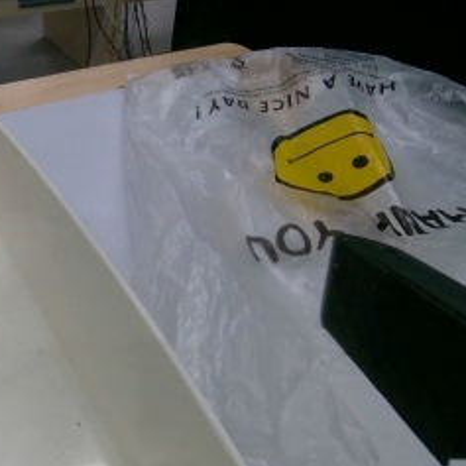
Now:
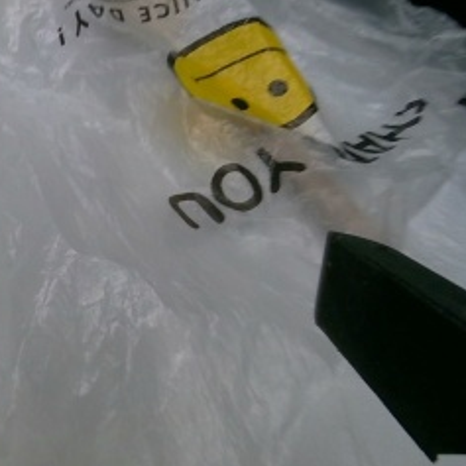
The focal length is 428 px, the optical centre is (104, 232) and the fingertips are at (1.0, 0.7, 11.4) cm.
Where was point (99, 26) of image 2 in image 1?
[227, 111]
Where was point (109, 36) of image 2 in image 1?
[233, 118]
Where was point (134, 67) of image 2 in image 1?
[247, 143]
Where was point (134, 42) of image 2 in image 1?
[252, 125]
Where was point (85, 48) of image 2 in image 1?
[214, 124]
